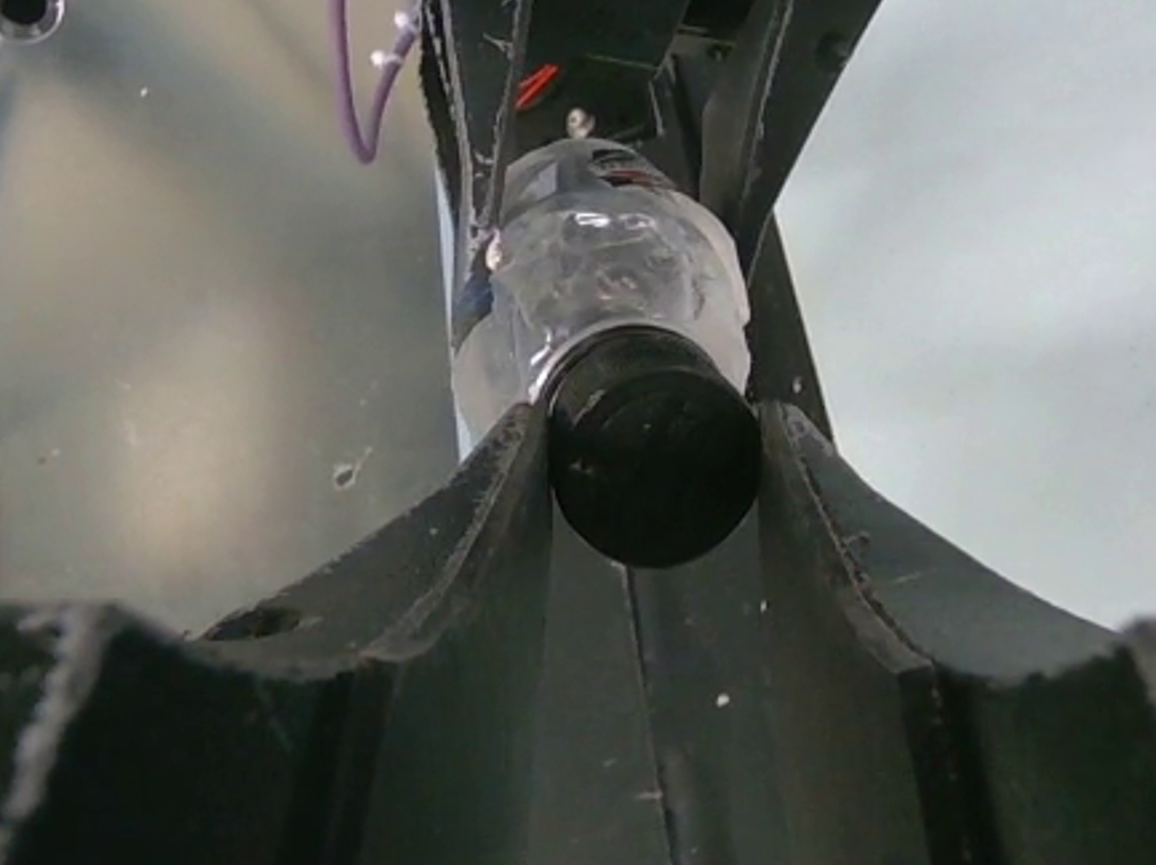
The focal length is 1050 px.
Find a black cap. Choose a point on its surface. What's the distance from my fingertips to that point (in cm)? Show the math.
Where the fingertips would meet: at (657, 423), depth ~ 14.9 cm
Black cap: at (658, 439), depth ~ 13.7 cm
Forward = object depth - fingertip depth = 13.7 - 14.9 = -1.2 cm
Right of the fingertips ~ 0.0 cm
Down from the fingertips ~ 0.1 cm
Straight-line distance = sqrt(forward**2 + right**2 + down**2) = sqrt((-1.2)**2 + 0.0**2 + 0.1**2) = 1.2 cm
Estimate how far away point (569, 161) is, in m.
0.218
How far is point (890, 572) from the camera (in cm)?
8.5
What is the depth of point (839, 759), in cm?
7.0
